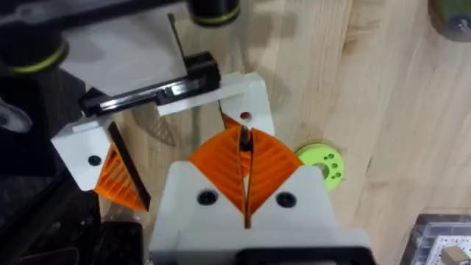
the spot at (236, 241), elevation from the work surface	322 millimeters
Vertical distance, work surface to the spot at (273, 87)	0 millimeters
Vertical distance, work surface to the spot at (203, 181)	284 millimeters
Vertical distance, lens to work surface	388 millimeters
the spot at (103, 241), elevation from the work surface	16 millimeters
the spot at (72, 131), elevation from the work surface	188 millimeters
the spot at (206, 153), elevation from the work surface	262 millimeters
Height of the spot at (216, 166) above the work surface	272 millimeters
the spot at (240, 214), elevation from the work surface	302 millimeters
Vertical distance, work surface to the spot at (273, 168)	273 millimeters
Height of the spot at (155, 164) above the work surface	0 millimeters
